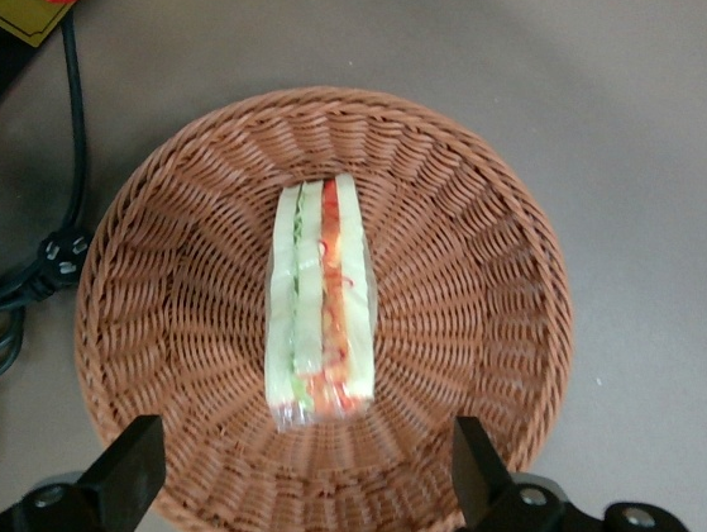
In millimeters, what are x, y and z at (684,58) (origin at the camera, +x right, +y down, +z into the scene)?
(230, -144, 341)

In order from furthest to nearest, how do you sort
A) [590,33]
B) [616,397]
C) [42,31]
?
[616,397] → [590,33] → [42,31]

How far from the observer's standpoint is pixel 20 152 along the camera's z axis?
0.322 m

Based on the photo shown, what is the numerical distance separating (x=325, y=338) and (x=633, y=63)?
29.2cm

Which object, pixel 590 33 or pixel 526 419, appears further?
pixel 590 33

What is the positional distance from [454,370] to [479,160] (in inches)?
5.54

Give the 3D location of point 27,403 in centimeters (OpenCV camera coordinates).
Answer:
(-22.7, 9.6, 33.7)

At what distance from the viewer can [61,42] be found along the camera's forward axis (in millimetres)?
318

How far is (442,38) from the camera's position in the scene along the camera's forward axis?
33.1 cm

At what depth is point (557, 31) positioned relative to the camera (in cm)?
33.5

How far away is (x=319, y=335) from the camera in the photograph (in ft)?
0.743

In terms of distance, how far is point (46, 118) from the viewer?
0.321m

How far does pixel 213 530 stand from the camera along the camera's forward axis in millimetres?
292

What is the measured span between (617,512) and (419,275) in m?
0.229

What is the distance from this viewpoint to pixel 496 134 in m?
0.338

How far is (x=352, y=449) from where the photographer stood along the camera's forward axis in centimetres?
33.6

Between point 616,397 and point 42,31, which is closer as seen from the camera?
point 42,31

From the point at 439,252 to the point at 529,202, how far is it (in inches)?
2.62

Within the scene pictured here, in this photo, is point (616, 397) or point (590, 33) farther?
point (616, 397)

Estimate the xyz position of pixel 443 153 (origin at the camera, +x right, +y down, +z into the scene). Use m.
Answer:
(0.053, -0.066, 0.291)

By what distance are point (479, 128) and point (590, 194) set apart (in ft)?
0.299

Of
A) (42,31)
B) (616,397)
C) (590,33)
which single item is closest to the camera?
(42,31)

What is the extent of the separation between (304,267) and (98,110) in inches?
7.51
